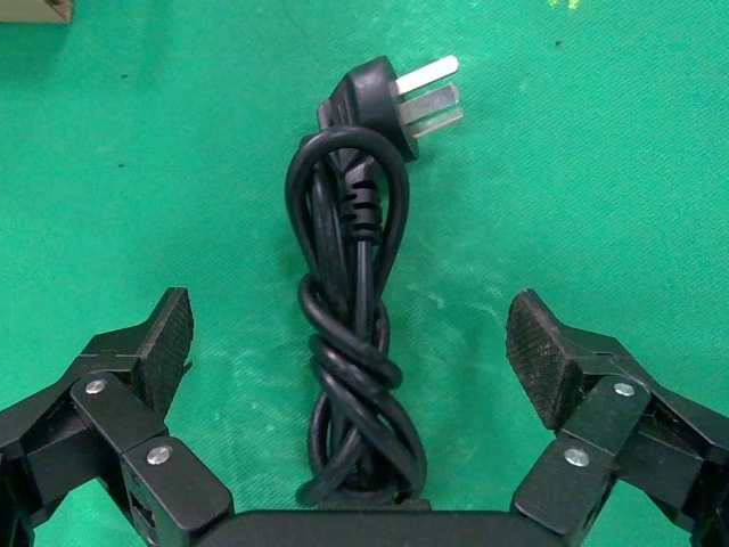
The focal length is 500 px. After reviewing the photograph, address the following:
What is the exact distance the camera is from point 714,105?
0.19m

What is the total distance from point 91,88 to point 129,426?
0.487ft

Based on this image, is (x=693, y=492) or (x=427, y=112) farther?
(x=427, y=112)

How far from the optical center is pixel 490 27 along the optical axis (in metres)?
0.19

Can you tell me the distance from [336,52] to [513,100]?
0.07 metres

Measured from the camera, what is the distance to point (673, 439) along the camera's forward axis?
0.11m

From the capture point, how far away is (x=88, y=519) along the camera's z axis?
181mm

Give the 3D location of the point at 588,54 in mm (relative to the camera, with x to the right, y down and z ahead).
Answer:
(80, -79, 187)

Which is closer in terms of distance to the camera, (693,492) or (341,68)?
(693,492)

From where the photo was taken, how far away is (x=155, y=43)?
0.18 meters

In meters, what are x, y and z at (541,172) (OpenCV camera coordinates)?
(0.064, -0.037, 0.187)

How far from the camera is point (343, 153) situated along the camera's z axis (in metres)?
0.15

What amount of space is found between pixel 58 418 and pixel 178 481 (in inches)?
1.53

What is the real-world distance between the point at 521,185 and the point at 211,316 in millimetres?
124

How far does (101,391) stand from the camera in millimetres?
99

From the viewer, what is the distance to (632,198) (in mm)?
188

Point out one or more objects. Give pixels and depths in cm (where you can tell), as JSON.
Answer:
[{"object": "data cable", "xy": [351, 331]}, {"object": "desk", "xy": [7, 206], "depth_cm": 18.1}]
